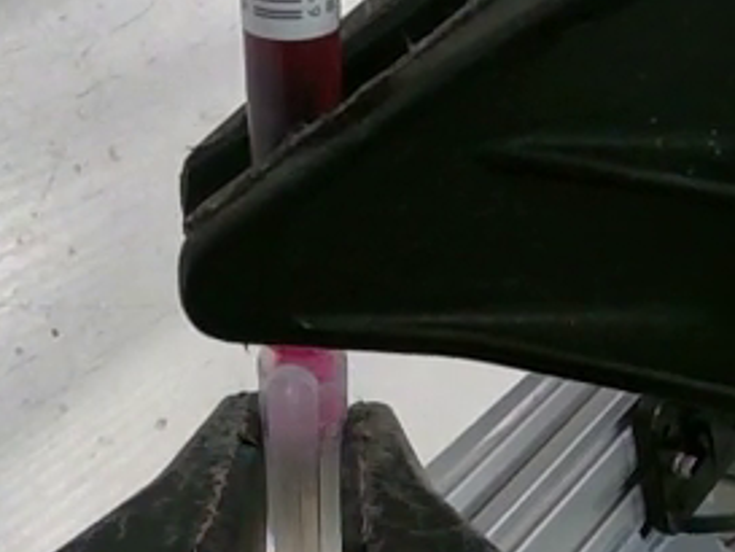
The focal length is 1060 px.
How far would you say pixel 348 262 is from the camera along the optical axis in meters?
0.106

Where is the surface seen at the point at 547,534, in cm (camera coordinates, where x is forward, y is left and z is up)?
(39.9, -6.8, -9.8)

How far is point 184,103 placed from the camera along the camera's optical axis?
9.79 inches

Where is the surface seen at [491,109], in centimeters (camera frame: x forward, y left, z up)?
(9.6, -1.1, 1.5)

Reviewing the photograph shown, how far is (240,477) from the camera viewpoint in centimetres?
11.4

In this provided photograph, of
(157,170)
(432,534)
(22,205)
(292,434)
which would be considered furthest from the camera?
(157,170)

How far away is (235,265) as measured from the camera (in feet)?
0.349

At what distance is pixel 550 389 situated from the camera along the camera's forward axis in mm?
387

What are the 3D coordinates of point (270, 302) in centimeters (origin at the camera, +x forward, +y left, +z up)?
(10.9, 1.0, -0.3)

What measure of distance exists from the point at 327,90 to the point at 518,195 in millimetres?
23

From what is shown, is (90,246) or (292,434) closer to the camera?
(292,434)

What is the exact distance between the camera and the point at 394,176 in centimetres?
10.0

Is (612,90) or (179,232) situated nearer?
(612,90)

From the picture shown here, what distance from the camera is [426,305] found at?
0.357ft

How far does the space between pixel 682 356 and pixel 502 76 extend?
0.036 m

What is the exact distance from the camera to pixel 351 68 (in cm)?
11.4

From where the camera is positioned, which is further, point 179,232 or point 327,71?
point 179,232

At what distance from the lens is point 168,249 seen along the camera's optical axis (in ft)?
0.821

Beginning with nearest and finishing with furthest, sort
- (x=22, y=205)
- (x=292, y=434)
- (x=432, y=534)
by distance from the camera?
(x=432, y=534) < (x=292, y=434) < (x=22, y=205)

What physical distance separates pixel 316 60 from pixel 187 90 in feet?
0.493

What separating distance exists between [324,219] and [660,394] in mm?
41

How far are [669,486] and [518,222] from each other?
37.7 cm

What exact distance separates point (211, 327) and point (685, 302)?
1.92 inches
